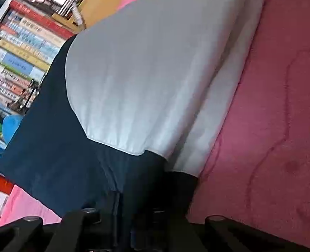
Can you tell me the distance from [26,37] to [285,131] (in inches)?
22.97

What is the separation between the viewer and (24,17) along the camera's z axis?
1.690 feet

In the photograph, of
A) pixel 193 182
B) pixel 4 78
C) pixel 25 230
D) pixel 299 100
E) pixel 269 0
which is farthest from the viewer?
pixel 4 78

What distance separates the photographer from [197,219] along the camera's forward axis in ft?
0.39

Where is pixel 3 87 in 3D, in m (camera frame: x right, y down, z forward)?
(-0.331, -0.090, 0.524)

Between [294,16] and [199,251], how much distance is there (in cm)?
13.4

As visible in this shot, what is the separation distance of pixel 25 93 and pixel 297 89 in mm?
564

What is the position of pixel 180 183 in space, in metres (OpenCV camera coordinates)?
(0.013, 0.028, 0.129)

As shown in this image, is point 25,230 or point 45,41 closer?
point 25,230

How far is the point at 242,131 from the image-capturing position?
0.412 feet

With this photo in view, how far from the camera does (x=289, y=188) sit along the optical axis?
0.09 m

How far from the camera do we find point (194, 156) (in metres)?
0.14

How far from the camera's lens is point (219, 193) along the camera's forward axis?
0.12m

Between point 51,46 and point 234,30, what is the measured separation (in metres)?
0.51

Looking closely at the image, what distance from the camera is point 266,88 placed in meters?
0.13

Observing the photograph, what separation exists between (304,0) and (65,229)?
0.555ft

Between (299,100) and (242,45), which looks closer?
(299,100)

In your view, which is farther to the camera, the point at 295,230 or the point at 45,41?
the point at 45,41

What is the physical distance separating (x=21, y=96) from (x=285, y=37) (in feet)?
1.81

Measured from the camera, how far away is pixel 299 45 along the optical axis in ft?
0.39

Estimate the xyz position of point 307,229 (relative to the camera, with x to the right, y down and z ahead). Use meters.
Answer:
(0.054, 0.035, 0.078)

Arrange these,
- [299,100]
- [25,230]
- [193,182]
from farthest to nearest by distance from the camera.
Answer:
[193,182] > [299,100] > [25,230]

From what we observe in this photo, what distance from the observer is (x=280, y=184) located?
0.316 feet
